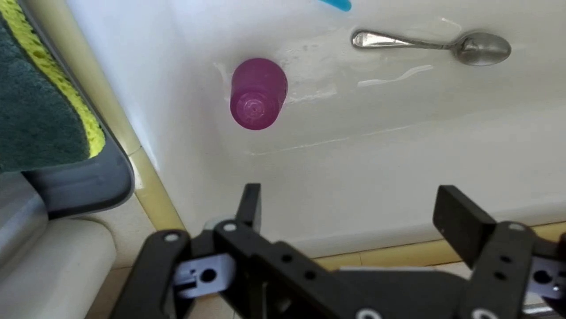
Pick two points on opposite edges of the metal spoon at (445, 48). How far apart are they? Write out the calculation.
Actual span ≈ 18.7 cm
Edges: (355, 47), (510, 49)
Span in pixels = √((510 − 355)² + (49 − 47)²) = 155 px
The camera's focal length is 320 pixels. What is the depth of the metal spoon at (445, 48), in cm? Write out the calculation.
Depth = focal length × actual span ÷ span in pixels = 320 × 18.7 ÷ 155 = 38.6 cm
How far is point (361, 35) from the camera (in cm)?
41.5
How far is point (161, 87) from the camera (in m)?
0.344
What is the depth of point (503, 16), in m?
0.403
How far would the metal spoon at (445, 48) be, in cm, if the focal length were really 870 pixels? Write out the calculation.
Depth = focal length × actual span ÷ span in pixels = 870 × 18.7 ÷ 155 = 105.0 cm
